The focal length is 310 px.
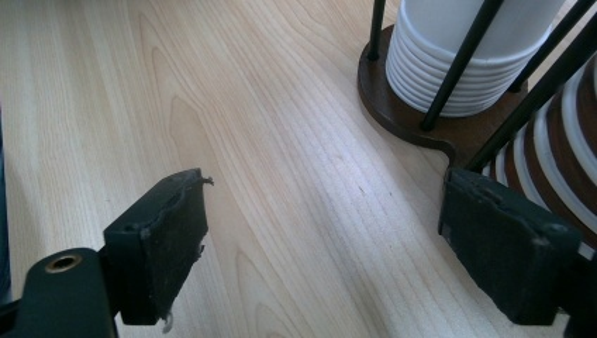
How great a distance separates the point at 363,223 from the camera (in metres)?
0.174

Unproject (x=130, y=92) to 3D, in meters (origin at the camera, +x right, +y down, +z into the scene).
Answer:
(-0.127, -0.059, 0.230)

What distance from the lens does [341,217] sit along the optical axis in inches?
6.93

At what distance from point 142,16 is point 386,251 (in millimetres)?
277

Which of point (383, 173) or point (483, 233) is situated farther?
point (383, 173)

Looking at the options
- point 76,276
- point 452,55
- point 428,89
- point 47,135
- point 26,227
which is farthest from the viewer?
point 47,135

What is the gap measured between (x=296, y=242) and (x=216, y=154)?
3.12 inches

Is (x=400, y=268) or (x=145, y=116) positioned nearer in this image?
(x=400, y=268)

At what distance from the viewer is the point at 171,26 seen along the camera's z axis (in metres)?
0.259

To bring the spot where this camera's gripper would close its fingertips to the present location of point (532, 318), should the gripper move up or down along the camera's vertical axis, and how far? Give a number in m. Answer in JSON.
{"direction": "down", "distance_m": 0.024}

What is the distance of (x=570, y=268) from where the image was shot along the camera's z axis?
0.062 metres

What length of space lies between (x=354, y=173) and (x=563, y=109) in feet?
0.343

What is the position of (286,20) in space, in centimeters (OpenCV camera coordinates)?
(-0.9, -12.3, 25.0)

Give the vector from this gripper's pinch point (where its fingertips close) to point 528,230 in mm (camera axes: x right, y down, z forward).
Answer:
(39, 4, -49)

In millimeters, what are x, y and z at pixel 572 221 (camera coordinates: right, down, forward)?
(93, 17, 102)

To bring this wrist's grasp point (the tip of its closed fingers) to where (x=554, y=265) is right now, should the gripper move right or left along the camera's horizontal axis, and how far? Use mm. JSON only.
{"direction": "right", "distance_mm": 43}

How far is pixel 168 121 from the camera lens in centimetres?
21.5

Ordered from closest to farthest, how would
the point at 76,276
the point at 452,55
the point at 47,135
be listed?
the point at 76,276, the point at 452,55, the point at 47,135

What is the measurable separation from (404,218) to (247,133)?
0.113 m

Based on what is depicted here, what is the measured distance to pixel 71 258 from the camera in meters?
0.066

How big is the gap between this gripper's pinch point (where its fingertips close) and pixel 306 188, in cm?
7.4

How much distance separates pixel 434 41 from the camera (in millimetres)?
148

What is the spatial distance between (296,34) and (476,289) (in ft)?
0.693

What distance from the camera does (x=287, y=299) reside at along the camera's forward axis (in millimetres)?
160

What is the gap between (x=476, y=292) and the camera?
154 millimetres

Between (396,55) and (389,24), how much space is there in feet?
0.252
